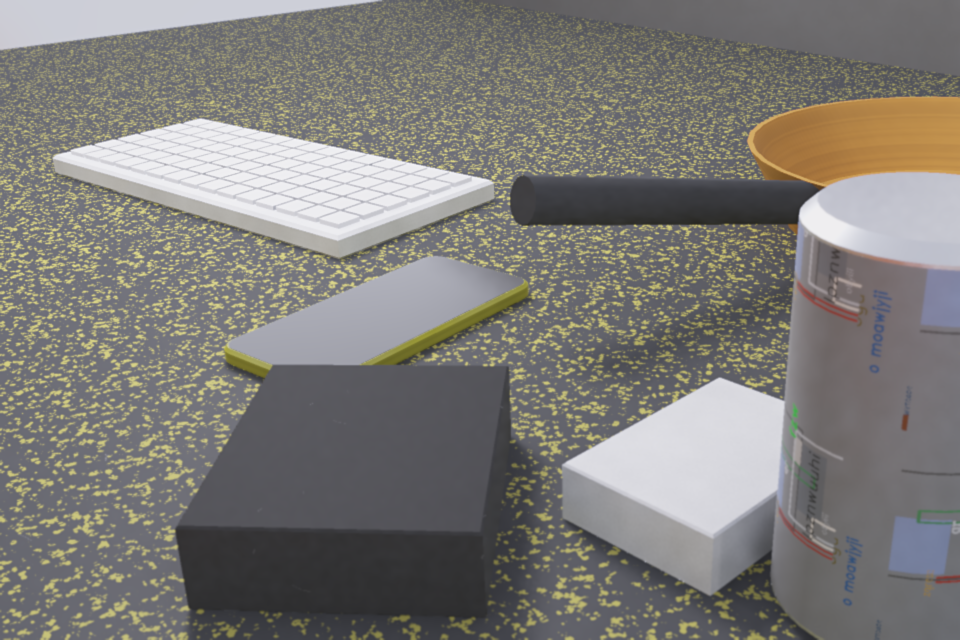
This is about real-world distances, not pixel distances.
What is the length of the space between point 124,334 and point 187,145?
0.296 m

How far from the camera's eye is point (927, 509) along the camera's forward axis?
0.278m

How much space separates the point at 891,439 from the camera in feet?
0.900

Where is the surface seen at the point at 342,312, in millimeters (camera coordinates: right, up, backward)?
(-65, 4, -524)

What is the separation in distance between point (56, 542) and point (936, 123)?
588 millimetres

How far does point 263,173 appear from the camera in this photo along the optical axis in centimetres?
71.7

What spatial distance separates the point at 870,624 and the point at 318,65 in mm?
954

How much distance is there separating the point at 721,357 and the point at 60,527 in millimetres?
274

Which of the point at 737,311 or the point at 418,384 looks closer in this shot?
the point at 418,384

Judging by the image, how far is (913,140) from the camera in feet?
2.352

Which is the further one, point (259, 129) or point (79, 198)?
point (259, 129)

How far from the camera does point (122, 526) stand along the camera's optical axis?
38.1 centimetres

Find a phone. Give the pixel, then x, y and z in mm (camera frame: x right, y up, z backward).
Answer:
(381, 318), at (-46, 1, -516)

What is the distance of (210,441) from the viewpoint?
43.3cm

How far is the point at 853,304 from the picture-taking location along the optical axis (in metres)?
0.269

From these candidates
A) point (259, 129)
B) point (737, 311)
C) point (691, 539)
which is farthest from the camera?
point (259, 129)

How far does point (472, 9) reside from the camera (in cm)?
146.9

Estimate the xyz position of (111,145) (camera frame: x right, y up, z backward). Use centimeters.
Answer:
(-26.4, 12.5, -80.0)
